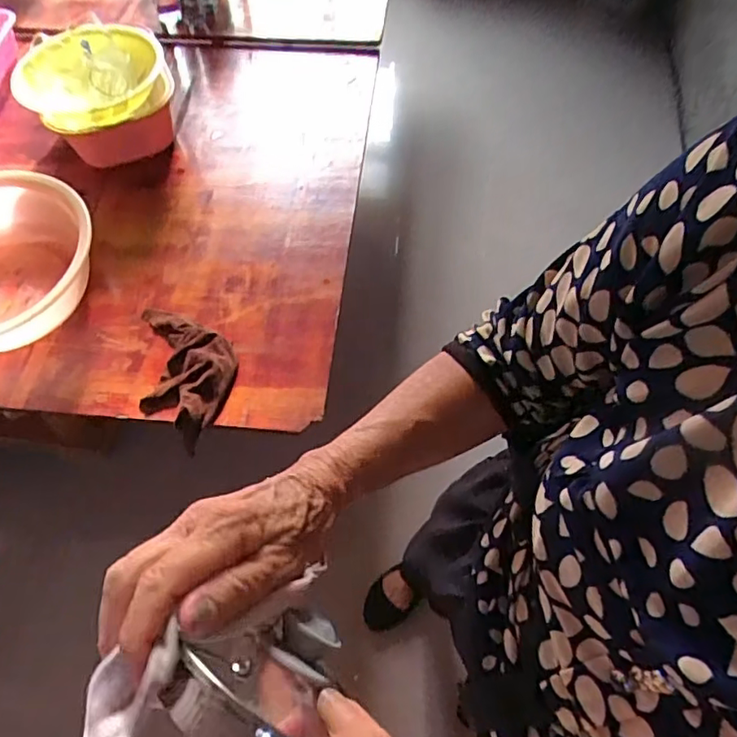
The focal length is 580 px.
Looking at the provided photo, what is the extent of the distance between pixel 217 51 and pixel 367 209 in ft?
2.55

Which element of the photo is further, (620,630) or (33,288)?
(33,288)

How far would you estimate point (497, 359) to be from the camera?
0.38 m

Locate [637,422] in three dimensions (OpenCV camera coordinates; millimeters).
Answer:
(126, 25, 272)

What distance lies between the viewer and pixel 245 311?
0.90 meters

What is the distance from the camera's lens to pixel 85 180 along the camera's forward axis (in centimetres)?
98.5

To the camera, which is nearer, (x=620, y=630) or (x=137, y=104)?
(x=620, y=630)

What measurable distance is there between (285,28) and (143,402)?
1205 mm

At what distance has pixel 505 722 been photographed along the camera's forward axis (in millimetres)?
391

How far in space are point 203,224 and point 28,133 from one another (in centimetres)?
43.1

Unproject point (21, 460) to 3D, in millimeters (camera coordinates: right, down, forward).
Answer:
(-895, 238, 1497)

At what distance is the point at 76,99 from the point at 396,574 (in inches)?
41.50

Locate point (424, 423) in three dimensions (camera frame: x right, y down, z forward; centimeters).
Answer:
(3.4, 3.4, 35.9)

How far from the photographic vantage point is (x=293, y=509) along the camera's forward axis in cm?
28.9

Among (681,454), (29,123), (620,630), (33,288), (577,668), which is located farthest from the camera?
(29,123)

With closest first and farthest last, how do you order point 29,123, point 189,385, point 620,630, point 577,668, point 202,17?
point 620,630, point 577,668, point 189,385, point 29,123, point 202,17

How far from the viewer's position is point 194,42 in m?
1.26

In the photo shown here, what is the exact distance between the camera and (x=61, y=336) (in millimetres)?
902

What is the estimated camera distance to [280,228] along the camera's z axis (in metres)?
0.99

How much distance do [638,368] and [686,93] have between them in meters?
2.03

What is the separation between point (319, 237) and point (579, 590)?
2.595 feet

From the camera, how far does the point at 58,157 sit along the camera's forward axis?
110.1cm

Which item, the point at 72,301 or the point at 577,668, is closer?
the point at 577,668
